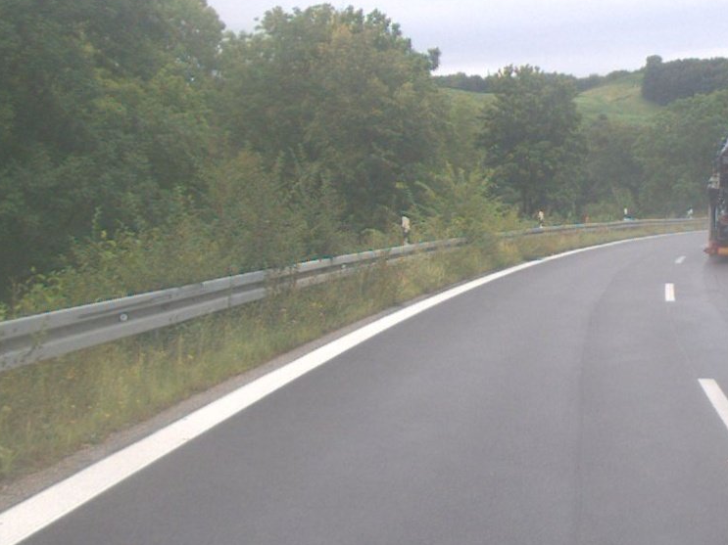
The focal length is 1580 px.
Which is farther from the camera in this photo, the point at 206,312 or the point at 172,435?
the point at 206,312

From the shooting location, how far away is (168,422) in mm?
11110

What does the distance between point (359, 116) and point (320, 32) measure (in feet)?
32.4

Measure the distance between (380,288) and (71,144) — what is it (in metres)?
18.8

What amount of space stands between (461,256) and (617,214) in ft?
157

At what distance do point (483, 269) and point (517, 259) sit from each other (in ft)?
16.7

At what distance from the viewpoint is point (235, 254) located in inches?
664

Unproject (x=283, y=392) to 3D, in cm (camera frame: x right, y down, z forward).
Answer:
(-61, 89, 1257)

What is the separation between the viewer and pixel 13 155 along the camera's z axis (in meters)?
41.7

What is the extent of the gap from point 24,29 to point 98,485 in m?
31.2

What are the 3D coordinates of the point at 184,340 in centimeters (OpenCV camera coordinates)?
(-152, 56, 1406)

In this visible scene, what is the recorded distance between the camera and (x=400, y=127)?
5490cm

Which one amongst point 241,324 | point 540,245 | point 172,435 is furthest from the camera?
point 540,245

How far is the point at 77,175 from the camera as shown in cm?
3747

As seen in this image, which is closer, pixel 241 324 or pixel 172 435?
pixel 172 435

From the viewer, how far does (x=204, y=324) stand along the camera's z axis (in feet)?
48.9

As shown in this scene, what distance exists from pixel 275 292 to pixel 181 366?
446 centimetres

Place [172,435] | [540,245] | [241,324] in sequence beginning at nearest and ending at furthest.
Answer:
[172,435] < [241,324] < [540,245]

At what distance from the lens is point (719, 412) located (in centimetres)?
1148

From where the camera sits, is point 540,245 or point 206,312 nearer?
point 206,312

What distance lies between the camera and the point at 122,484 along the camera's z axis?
335 inches

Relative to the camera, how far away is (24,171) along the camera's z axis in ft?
124

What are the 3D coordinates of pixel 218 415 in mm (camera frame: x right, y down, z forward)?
(-995, 944, 11330)
